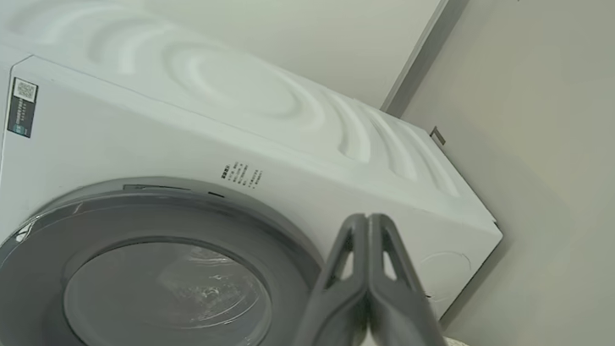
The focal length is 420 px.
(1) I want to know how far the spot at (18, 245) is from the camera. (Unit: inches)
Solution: 16.5 in
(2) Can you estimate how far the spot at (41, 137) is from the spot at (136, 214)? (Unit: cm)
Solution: 10.8 cm
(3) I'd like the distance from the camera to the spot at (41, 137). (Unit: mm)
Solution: 400 mm
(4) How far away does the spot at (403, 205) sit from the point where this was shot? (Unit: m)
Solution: 0.441 m
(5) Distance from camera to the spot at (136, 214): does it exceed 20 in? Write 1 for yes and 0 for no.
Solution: 0
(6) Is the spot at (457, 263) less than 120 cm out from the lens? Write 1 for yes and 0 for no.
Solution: 1
